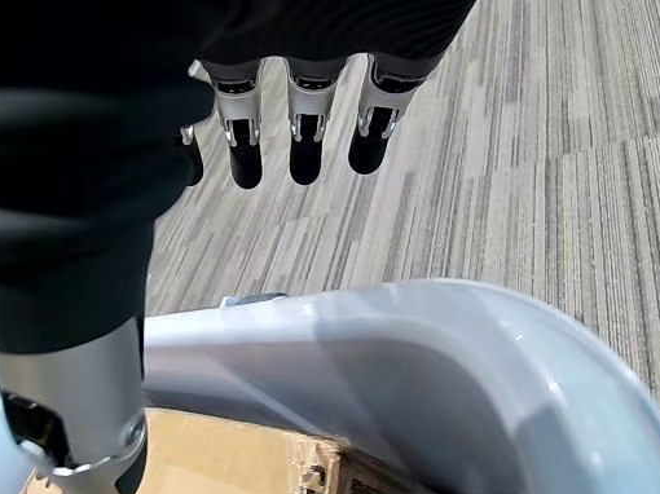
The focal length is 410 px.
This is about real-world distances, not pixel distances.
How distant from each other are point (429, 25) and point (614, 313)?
0.514m

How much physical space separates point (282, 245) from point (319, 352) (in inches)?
30.78

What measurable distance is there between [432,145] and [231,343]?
71.3 cm

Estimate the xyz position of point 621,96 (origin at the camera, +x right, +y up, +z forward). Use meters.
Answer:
(0.409, 0.213, 0.620)

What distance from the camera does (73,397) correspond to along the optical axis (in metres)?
0.060

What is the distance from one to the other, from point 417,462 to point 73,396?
0.415ft

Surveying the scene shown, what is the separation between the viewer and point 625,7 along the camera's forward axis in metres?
0.701

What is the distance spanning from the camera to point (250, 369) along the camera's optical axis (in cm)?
16.1

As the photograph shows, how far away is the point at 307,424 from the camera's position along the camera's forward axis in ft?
0.566

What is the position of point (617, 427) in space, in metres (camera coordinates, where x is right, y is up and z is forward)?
(0.045, -0.029, 0.070)

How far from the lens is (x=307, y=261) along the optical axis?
0.830 meters

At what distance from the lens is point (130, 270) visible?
5.8 centimetres

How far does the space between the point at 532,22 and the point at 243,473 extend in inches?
36.57

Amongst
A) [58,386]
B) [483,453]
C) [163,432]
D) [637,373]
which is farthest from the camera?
[637,373]

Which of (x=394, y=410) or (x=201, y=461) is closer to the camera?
(x=394, y=410)

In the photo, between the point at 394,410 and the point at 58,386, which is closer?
the point at 58,386

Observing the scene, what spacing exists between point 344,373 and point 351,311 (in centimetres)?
2.6

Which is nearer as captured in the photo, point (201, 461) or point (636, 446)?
point (636, 446)

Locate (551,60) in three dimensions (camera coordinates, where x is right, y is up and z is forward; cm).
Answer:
(37.5, 31.9, 73.8)

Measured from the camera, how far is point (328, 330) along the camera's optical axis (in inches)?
4.75

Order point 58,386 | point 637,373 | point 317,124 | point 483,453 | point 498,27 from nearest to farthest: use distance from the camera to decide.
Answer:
1. point 58,386
2. point 483,453
3. point 317,124
4. point 637,373
5. point 498,27

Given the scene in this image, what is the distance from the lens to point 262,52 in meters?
0.081

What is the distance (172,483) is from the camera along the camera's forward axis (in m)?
0.176
